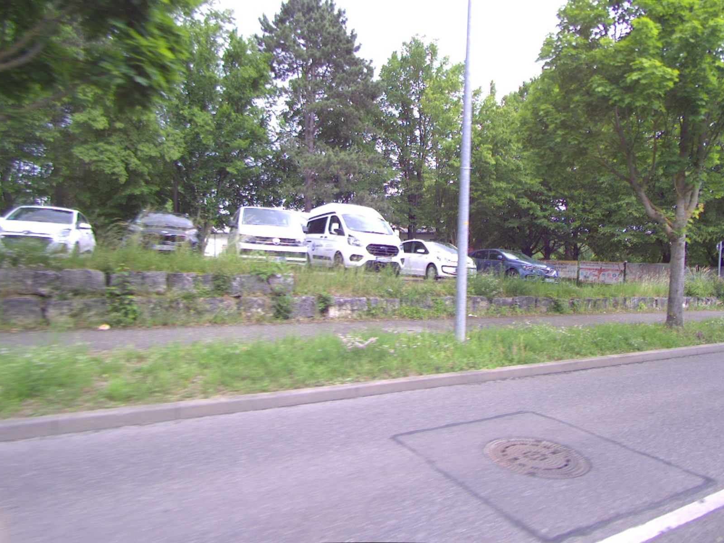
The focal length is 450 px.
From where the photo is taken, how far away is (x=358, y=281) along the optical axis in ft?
37.7

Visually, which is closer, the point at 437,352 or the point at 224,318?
the point at 437,352

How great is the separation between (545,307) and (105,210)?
23479 millimetres

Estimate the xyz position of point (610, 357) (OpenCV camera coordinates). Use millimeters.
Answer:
(4439, 1477, 7810)

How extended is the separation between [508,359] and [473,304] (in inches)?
218

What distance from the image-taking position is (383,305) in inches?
431

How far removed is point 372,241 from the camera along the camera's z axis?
12.7m

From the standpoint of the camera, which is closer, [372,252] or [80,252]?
[80,252]

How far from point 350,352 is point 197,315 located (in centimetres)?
410

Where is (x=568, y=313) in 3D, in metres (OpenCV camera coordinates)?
(6.05, 1.19, 12.86)

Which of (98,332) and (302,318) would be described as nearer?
(98,332)

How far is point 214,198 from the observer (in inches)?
996

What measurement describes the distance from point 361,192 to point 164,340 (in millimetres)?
20117

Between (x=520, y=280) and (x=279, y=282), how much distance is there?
312 inches

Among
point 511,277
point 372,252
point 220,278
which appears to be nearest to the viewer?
point 220,278

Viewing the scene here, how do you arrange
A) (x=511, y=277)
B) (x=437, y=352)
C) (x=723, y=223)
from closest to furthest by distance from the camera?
(x=437, y=352), (x=511, y=277), (x=723, y=223)

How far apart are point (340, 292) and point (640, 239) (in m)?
25.6

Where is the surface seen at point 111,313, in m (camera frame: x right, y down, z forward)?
(-4.62, 0.75, 8.38)

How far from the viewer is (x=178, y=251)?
9.93 m

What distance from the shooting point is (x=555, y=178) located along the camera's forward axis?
1283 centimetres

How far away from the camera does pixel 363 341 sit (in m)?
6.78

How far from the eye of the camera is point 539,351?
7.39m

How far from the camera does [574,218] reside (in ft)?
92.7
